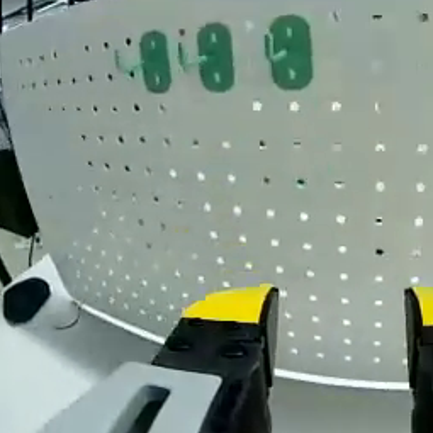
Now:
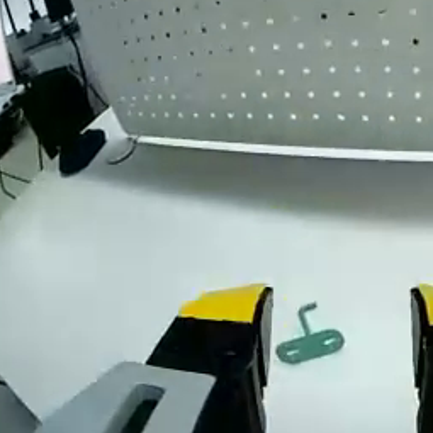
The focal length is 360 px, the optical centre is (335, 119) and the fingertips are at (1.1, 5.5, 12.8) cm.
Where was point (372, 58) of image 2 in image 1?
[328, 265]
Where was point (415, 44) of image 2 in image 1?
[379, 255]
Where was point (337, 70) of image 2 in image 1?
[288, 276]
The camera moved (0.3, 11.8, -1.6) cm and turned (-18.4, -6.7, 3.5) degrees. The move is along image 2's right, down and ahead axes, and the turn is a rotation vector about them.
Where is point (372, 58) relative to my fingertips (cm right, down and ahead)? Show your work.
Same point in image 1: (328, 265)
Lens distortion: too large to triangulate
Depth by eye ≈ 30.9 cm
Right of the camera = (x − centre x) × depth ÷ focal length = (372 − 335) × 30.9 ÷ 360 = 3.2 cm
Down from the camera = (y − centre y) × depth ÷ focal length = (58 − 119) × 30.9 ÷ 360 = -5.2 cm
Offset = (right, down, depth) − fingertips = (3.2, -5.2, 30.9) − (1.1, 5.5, 12.8) = (2.1, -10.7, 18.1) cm
Is that point where the fingertips would close? no
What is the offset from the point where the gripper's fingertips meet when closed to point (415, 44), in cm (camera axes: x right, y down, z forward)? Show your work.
Same point in image 1: (379, 255)
Lens distortion: too large to triangulate
Depth by eye ≈ 29.2 cm
Right of the camera ≈ 6.7 cm
Down from the camera ≈ -6.3 cm
Offset = (right, down, depth) − fingertips = (6.7, -6.3, 29.2) − (1.1, 5.5, 12.8) = (5.6, -11.8, 16.4) cm
Is that point where the fingertips would close? no
